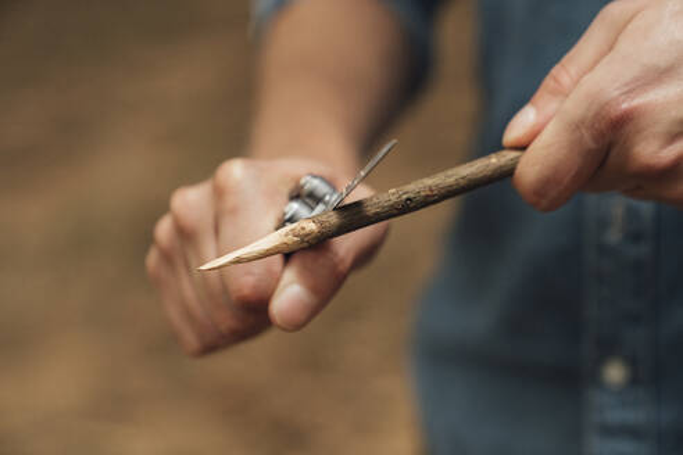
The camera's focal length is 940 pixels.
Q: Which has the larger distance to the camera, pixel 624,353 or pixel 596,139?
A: Pixel 624,353.
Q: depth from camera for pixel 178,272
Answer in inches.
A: About 19.7 inches.
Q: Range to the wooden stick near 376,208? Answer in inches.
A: About 16.8 inches.
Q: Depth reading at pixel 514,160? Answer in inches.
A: About 17.3 inches.
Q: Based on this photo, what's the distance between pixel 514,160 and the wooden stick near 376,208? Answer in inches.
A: About 2.8 inches.
